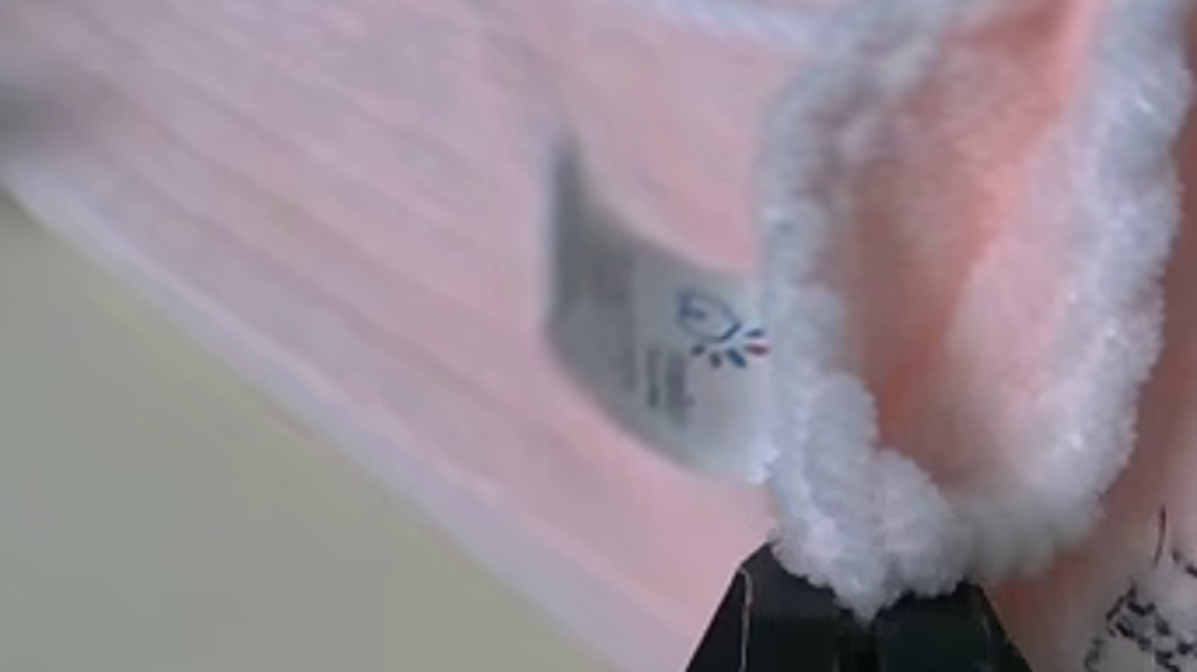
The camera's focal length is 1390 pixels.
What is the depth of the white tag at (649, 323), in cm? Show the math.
Real span: about 2.8 cm
Edge pixels: (593, 393), (696, 265)
Apparent span = sqrt((696 - 593)^2 + (393 - 265)^2) = 164 px
Depth = focal length * real span / apparent span = 1390 * 2.8 / 164 = 23.7 cm
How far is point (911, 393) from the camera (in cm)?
14.4
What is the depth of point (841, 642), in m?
0.107
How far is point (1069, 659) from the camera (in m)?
0.140
